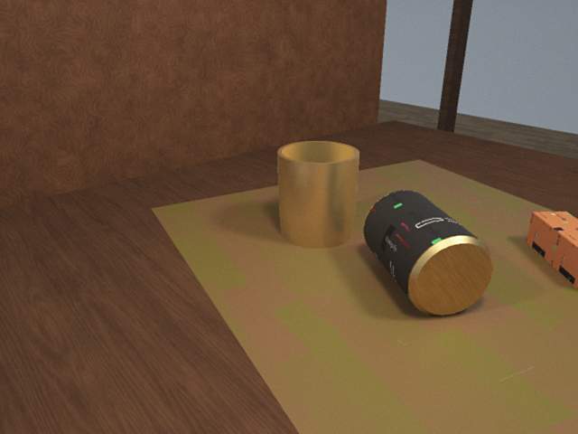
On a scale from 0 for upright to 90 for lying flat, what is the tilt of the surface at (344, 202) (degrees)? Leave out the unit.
1

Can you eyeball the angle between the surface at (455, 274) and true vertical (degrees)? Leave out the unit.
0

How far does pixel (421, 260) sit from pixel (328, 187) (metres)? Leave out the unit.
0.14

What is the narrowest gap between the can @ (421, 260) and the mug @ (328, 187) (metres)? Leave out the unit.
0.03

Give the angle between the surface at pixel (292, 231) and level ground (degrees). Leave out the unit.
86

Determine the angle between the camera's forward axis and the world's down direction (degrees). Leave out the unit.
66

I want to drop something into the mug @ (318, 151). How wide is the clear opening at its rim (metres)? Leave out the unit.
0.08

